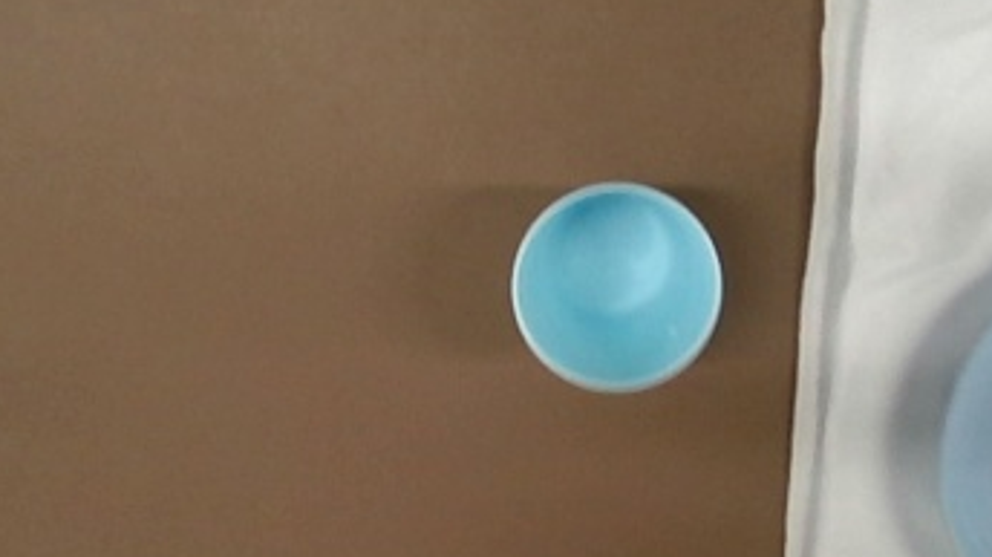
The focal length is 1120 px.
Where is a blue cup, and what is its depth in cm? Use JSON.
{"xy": [618, 275], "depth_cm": 47.6}
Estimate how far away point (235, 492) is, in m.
0.525
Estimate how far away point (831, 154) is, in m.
0.473
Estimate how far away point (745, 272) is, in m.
0.488
